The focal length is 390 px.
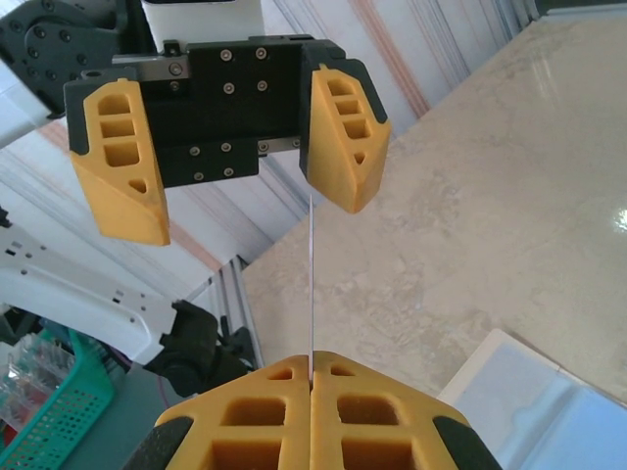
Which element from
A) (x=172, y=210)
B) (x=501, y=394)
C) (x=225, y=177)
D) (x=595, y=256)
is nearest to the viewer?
(x=225, y=177)

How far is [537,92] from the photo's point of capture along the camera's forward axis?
1.834ft

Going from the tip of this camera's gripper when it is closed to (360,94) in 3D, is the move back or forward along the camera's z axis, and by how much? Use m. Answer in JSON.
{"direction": "forward", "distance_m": 0.072}

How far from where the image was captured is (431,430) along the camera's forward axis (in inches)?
2.35

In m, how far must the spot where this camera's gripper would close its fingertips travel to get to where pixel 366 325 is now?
0.388

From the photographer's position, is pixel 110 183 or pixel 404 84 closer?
pixel 110 183

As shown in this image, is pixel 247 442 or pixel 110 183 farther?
pixel 110 183

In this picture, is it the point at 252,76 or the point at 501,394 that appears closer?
the point at 252,76

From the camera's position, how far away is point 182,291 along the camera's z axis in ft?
2.636

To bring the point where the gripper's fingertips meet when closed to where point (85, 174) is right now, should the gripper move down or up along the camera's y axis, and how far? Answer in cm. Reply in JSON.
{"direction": "up", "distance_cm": 5.3}

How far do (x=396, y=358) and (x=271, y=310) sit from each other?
24.7 cm

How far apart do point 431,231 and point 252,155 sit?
35.7 cm

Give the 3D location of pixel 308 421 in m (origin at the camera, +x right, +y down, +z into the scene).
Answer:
(-0.001, 0.031, 0.063)

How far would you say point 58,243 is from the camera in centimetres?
68.8

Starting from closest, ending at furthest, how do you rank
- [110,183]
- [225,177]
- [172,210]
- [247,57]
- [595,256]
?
[110,183] → [247,57] → [225,177] → [595,256] → [172,210]

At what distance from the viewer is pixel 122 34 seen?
0.216 m

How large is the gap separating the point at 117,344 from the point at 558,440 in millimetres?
414

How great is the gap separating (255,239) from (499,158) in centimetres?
47.6

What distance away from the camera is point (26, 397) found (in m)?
0.709

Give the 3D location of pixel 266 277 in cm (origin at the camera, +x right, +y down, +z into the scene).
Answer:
(-7.7, 7.9, 67.7)

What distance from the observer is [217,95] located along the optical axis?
0.589 ft

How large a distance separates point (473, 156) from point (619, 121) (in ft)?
0.545

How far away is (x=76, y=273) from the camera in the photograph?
399mm

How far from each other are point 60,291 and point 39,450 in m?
0.451

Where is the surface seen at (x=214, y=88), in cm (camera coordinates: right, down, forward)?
(-4.5, -6.7, 17.7)

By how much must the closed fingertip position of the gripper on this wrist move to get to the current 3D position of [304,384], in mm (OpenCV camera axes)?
(-2, -4, -18)

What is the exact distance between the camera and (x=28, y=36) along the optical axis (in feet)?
0.706
